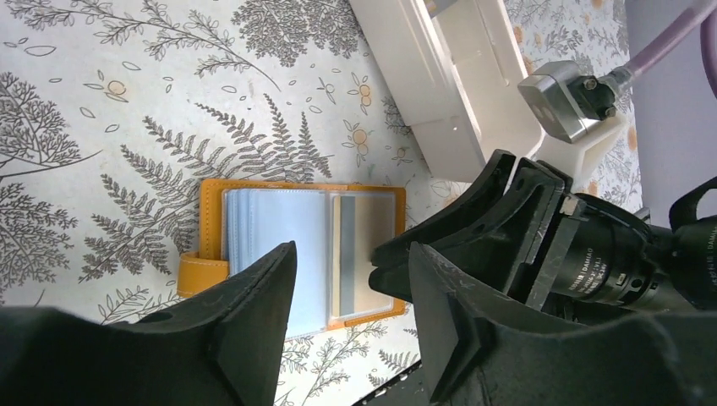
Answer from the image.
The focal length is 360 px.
Give me the depth of point <218, 80>. No need to be exact. Reply in plain English.
Point <218, 80> has a depth from the camera of 22cm.
distance point <218, 80> and point <130, 343>
No need to be exact. Reply in plain English.
Straight-line distance, point <218, 80> to point <130, 343>: 21cm.
What's the z-distance of point <566, 54> from the camera? No need to be exact. Reply in plain English.
The z-distance from the camera to point <566, 54> is 47cm.
Work out whether point <546, 154> or point <506, 128> is the more distant one. Reply in plain English.
Of point <546, 154> and point <506, 128>, the more distant from the viewpoint is point <506, 128>.
